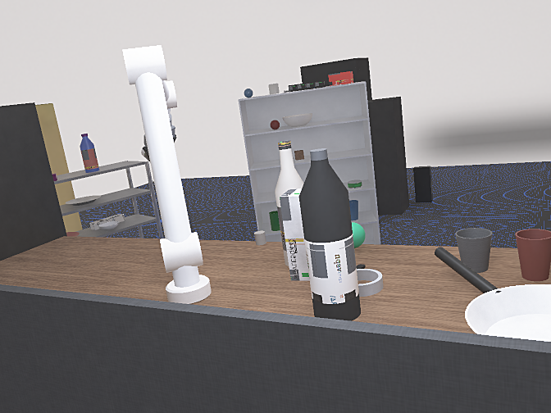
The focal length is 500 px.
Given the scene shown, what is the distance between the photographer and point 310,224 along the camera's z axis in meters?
0.871

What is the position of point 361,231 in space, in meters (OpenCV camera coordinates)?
(0.216, 0.063, 1.261)

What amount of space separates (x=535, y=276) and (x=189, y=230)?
701 mm

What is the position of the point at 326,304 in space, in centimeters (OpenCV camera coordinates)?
(9.2, 17.6, 89.7)

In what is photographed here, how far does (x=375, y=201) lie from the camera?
2.935 m

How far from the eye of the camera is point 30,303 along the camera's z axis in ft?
2.561

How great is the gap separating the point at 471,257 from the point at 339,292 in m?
0.324

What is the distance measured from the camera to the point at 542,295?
0.837 metres

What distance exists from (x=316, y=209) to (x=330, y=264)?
0.101m

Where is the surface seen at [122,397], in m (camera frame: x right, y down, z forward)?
(-0.225, 0.281, 0.736)

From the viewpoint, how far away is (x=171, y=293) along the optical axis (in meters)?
1.077

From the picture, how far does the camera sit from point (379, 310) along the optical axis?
92.9 centimetres

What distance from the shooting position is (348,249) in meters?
0.880

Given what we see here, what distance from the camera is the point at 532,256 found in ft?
3.102

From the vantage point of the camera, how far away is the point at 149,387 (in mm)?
702

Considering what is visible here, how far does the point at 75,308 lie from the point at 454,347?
0.528 metres

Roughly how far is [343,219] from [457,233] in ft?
1.092
